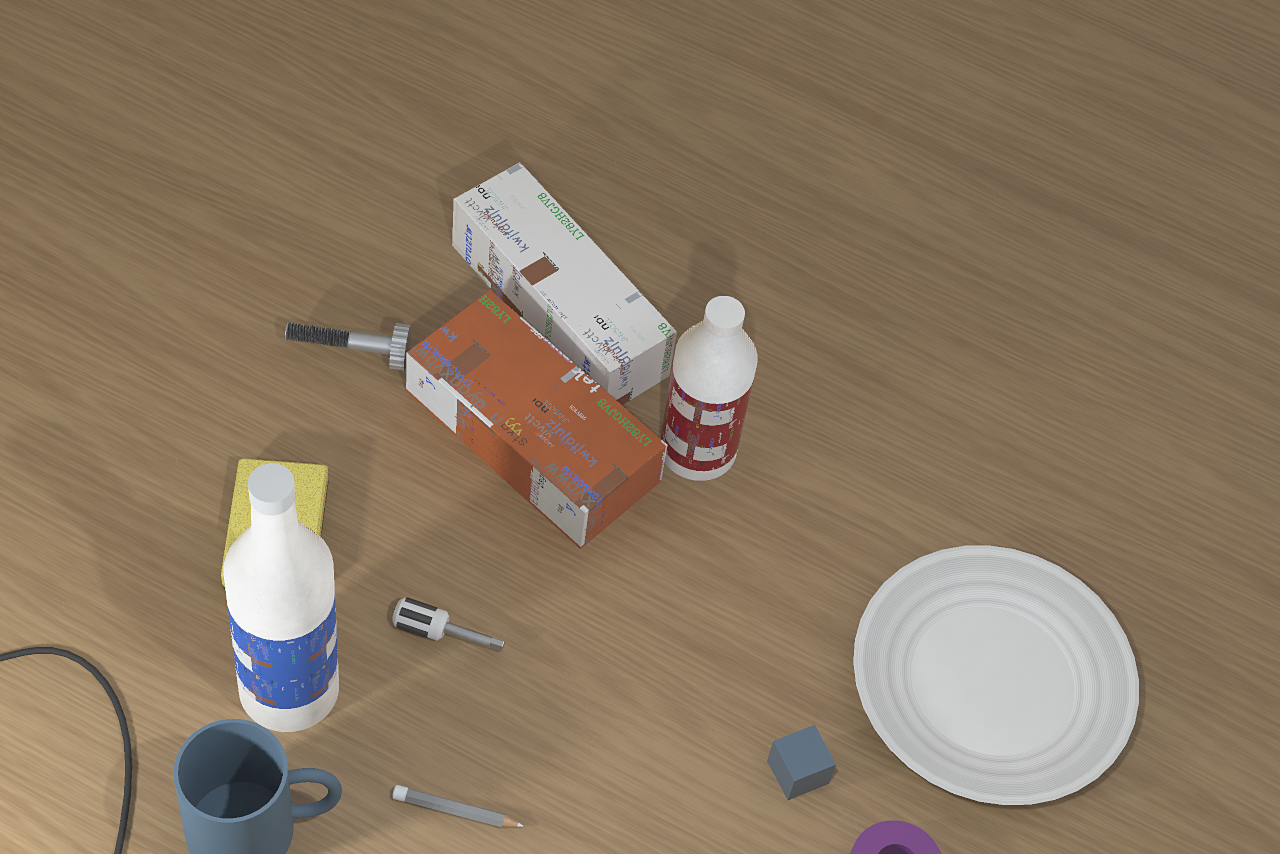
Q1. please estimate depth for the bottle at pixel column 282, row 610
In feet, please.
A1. 5.3 feet

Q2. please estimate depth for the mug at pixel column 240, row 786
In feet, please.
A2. 5.8 feet

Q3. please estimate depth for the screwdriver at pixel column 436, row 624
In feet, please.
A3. 6.0 feet

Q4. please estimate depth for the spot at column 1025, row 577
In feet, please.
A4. 6.2 feet

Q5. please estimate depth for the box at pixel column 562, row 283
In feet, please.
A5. 6.4 feet

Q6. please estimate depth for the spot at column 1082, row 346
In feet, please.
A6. 6.7 feet

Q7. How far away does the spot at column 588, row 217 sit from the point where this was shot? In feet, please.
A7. 6.8 feet

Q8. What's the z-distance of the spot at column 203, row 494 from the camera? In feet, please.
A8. 6.2 feet

